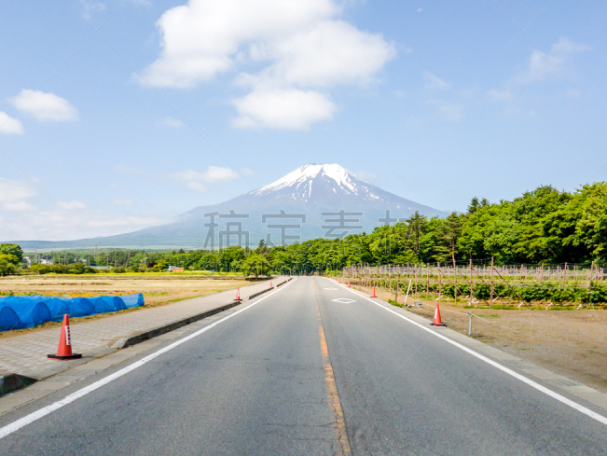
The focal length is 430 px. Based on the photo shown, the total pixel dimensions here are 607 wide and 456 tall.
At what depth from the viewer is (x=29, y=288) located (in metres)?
53.7

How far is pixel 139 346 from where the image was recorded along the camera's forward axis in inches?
366

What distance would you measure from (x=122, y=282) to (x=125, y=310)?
6715 cm

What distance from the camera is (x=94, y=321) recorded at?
13.9 m

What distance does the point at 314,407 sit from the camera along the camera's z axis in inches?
194

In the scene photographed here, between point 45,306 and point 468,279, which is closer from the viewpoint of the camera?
point 45,306

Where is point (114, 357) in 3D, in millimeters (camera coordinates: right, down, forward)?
(-3531, 2434, 7952)

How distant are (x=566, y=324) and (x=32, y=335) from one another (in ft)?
56.0

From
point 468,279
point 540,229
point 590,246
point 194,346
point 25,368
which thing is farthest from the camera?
point 540,229

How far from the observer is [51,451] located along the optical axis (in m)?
3.65

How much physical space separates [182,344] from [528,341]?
29.0ft

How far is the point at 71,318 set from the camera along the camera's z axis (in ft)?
48.1

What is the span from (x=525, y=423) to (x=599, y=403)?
174 cm

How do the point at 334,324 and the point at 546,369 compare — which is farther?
the point at 334,324

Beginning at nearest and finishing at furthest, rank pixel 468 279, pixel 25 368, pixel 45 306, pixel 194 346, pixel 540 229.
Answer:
pixel 25 368 → pixel 194 346 → pixel 45 306 → pixel 468 279 → pixel 540 229

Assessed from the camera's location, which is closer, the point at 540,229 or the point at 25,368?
the point at 25,368

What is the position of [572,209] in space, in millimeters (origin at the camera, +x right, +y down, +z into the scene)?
(42709, -2848, 67247)

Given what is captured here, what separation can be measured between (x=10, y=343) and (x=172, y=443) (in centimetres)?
775

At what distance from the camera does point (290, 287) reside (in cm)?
4679

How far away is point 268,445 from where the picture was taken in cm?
380

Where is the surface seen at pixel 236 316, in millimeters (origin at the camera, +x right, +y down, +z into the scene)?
(-2544, 3392, 16141)

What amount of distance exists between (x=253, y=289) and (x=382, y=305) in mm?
18719

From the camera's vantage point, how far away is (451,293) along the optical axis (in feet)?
91.4
